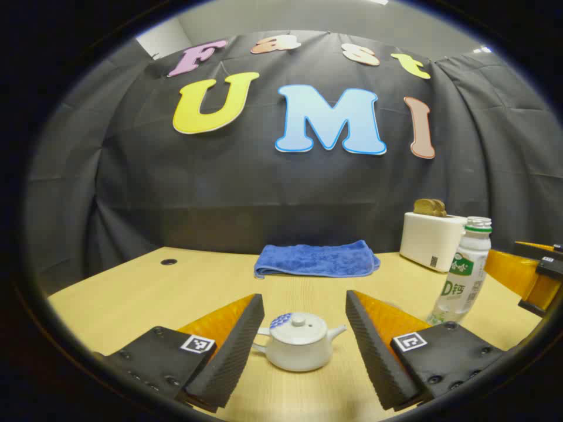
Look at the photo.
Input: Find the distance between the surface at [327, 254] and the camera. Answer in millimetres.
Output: 543 mm, roughly.
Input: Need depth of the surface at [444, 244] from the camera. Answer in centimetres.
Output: The camera is 33.7 cm from the surface at [444, 244].
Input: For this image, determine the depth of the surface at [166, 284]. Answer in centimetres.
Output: I'd estimate 37.5 cm.
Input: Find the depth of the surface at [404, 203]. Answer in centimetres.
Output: Its depth is about 58.2 cm.
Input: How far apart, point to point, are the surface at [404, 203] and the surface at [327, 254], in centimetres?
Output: Looks like 37.2 cm.
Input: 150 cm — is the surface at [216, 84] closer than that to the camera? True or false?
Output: true
